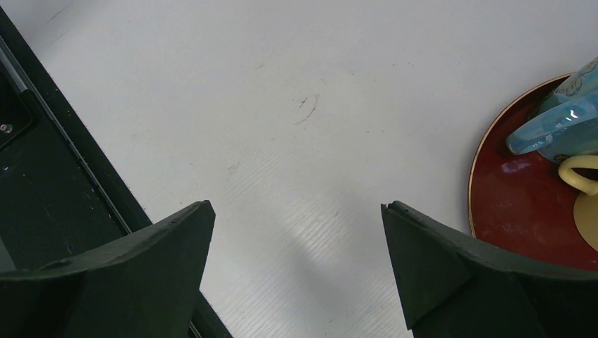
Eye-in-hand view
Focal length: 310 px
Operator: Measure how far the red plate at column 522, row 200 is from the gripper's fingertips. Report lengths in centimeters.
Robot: From the fingertips, the distance to the red plate at column 522, row 200 comes to 28 cm.
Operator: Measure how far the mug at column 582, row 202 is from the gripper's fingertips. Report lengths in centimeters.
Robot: From the fingertips, the distance to the mug at column 582, row 202 comes to 31 cm.
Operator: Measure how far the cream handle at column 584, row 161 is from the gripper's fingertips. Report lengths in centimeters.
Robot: From the fingertips, the distance to the cream handle at column 584, row 161 comes to 28 cm.
